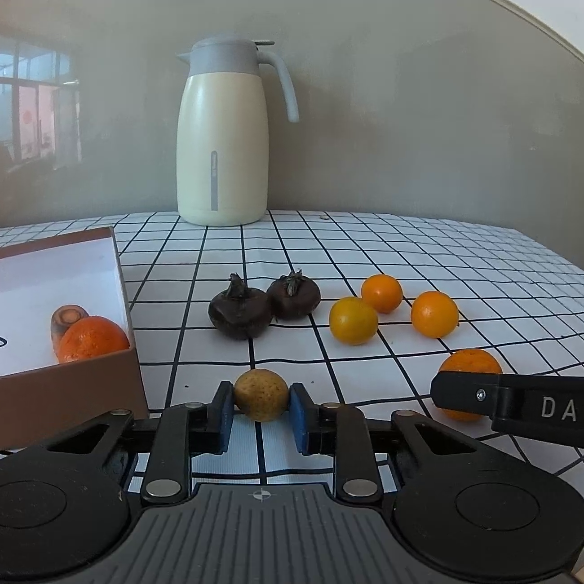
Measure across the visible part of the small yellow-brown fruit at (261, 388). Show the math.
True size: about 2.4 cm
Edges: (261, 369), (261, 422)
Size in pixels = 422 - 369 = 53 px
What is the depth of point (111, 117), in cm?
44.9
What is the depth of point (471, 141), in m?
0.502
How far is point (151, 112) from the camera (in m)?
0.454
